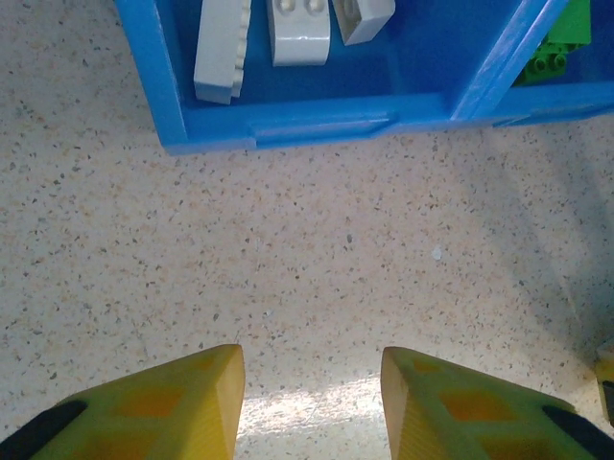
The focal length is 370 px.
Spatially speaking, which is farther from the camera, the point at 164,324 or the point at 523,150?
the point at 523,150

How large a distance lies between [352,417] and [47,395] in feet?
0.591

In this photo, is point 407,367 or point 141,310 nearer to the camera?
point 407,367

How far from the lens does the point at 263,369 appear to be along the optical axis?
0.229 m

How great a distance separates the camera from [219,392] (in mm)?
71

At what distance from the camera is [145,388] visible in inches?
2.73

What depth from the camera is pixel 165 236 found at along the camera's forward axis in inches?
8.44

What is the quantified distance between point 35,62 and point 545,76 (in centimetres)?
30.4

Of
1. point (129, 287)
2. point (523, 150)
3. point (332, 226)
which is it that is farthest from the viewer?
point (523, 150)

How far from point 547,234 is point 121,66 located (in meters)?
0.304

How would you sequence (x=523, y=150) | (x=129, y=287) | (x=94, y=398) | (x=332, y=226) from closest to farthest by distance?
1. (x=94, y=398)
2. (x=129, y=287)
3. (x=332, y=226)
4. (x=523, y=150)

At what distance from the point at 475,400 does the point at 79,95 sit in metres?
0.230

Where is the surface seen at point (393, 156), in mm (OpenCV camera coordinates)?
(57, -48, 244)

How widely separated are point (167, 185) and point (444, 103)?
0.156m

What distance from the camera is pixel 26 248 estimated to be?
199 mm

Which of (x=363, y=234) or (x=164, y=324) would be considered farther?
(x=363, y=234)

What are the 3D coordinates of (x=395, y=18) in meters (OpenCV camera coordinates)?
(0.053, -0.127, 0.222)

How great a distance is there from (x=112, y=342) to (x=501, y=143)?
0.282m

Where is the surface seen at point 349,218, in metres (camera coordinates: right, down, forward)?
(0.027, -0.007, 0.239)

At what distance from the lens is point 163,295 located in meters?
0.215

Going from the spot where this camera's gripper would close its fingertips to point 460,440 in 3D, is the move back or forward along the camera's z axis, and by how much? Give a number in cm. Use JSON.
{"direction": "back", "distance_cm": 3.9}

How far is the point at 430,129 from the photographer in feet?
0.697

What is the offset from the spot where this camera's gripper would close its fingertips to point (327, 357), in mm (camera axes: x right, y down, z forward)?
(12, 48, 145)

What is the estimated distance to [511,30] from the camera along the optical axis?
0.485ft

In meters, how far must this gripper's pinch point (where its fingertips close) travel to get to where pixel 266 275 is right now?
0.138

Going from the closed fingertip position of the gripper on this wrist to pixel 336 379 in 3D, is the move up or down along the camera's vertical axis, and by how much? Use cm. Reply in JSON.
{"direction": "down", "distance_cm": 6.3}

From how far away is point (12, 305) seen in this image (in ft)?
0.650
